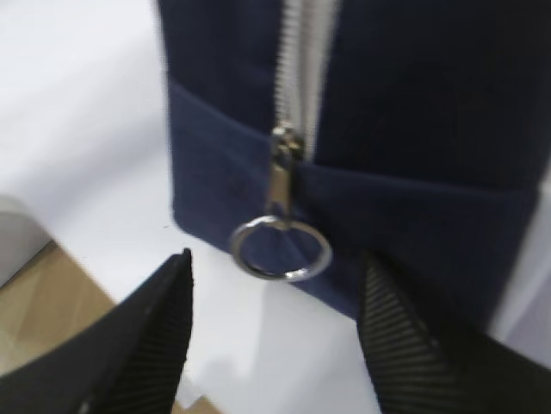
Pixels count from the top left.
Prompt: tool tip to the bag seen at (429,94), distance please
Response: 6.4 centimetres

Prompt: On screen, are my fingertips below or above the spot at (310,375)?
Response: above

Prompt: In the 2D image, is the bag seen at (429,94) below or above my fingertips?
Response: above

